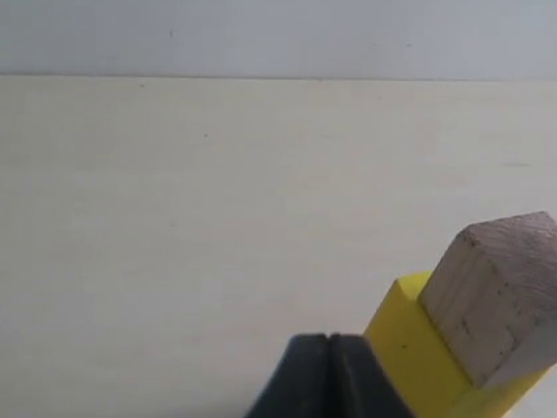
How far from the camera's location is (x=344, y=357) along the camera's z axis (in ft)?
0.341

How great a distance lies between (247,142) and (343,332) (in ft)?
0.661

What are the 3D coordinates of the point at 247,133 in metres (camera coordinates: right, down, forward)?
(-0.027, -0.067, 0.581)

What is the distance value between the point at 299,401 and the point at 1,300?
0.363 meters

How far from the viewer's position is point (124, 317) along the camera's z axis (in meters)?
0.421

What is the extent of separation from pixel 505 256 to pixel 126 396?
0.774 ft

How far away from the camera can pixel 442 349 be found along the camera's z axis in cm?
28.0

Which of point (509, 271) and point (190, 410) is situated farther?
point (190, 410)

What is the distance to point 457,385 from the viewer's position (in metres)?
0.275

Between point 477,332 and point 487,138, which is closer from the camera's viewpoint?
point 477,332

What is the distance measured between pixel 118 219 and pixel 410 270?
221mm

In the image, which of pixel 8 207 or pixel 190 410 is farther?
pixel 8 207

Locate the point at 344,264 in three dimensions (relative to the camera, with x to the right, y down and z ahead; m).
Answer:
(0.051, 0.042, 0.494)

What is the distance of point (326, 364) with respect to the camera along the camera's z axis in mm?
102

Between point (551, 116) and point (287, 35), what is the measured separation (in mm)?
324

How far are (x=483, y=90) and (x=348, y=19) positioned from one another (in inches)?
7.93

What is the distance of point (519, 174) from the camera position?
2.067 ft

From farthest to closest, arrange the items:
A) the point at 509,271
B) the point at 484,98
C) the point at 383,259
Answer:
1. the point at 484,98
2. the point at 383,259
3. the point at 509,271

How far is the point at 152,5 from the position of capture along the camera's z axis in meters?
0.556

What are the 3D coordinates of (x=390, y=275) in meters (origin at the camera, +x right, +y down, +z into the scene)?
(0.086, 0.051, 0.496)

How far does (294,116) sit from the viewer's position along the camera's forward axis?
0.615 meters

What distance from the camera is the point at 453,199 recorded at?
0.580 metres

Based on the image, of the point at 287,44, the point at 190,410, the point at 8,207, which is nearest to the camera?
the point at 190,410
